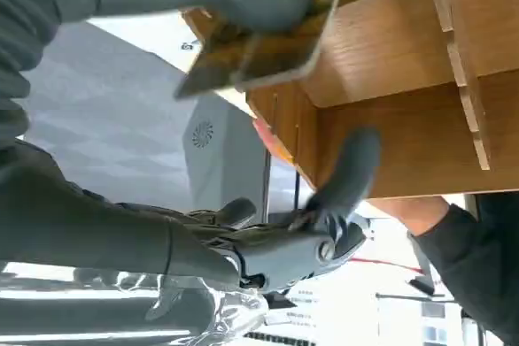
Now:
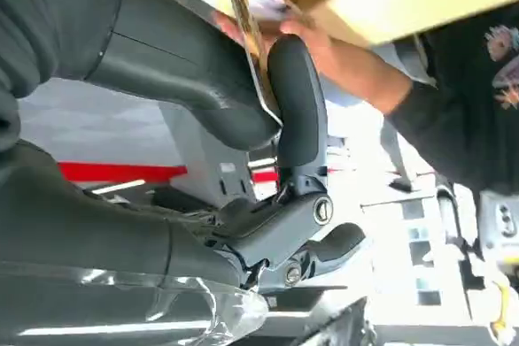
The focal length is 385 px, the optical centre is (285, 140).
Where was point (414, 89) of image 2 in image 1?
[451, 212]
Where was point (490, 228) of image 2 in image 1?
out of view
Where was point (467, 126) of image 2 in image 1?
[504, 267]
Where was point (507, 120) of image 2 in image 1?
out of view
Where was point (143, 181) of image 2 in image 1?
hidden
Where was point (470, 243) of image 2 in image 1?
out of view
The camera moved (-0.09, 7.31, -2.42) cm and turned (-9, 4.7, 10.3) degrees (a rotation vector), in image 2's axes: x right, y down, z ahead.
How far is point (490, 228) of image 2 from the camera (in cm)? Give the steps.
In image 1: out of view, so can't triangulate
Estimated depth ≈ 162.6 cm
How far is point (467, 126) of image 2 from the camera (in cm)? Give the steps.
In image 1: (504, 267)
Lens distortion: small
Without the rotation = (504, 267) rotated by (9, -4.7, -10.3) degrees = (471, 164)
Shift in y = 164 - 126 = 38 px
Pixels from centre = 164 - 140 = 24 px
Depth = (focal length × move down - pixels from centre × move ahead) / shift = (385 × 7.31 - 24 × (-2.42)) / 38 = (2814.35 - (-58.08)) / 38 = 2872.43 / 38 = 75.6 cm
